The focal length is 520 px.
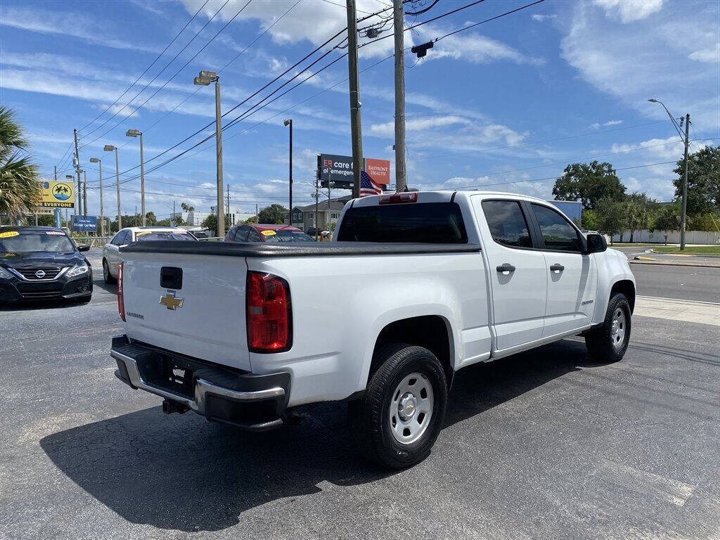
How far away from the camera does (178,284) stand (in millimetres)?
3336

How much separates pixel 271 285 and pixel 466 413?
260cm

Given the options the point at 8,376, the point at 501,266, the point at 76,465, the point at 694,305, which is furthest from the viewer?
the point at 694,305

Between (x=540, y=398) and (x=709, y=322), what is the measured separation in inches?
223

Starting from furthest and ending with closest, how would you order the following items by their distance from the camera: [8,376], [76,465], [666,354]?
[666,354] > [8,376] > [76,465]

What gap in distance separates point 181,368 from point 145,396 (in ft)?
6.59

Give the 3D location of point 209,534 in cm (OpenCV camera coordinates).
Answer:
(-81, 141, 280)

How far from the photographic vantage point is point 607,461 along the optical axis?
12.1 ft

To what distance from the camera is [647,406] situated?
4781mm

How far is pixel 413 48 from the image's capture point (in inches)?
508

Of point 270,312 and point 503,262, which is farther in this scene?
point 503,262

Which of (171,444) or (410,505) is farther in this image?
(171,444)

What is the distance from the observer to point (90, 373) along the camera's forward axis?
18.9 feet

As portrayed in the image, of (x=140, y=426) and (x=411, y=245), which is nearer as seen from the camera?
(x=411, y=245)

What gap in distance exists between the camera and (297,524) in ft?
9.50

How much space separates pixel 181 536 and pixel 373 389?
4.32 ft

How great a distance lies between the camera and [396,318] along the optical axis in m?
3.34

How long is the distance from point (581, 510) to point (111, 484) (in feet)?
9.48

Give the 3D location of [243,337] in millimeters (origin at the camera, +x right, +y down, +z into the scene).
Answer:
(-640, 370, 2881)

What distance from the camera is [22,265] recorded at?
981cm

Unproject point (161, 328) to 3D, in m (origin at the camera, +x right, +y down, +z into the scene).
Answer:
(-1.34, 0.40, 3.53)

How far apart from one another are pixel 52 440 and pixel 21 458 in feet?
1.03

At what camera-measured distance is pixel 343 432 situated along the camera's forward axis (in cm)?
423
